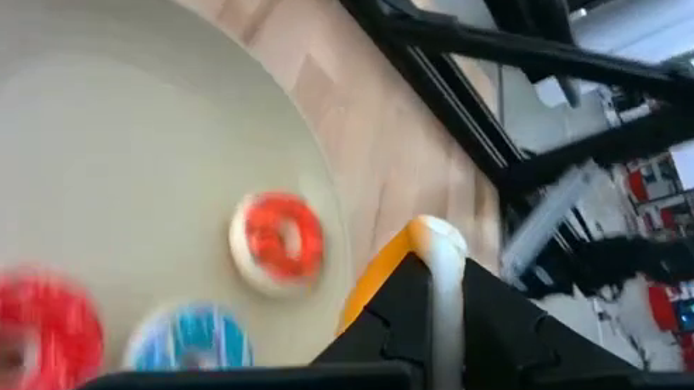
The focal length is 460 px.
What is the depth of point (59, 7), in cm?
16.1
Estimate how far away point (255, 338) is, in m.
0.19
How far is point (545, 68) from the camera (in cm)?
38.1
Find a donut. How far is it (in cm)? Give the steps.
Pixel: (275, 225)
Edges: (275, 193), (275, 296)
Span in the image = 296 − 193 = 103 px
True span ≈ 4.7 cm
Depth = focal length × true span / span in the image = 460 × 4.7 / 103 = 21.0 cm
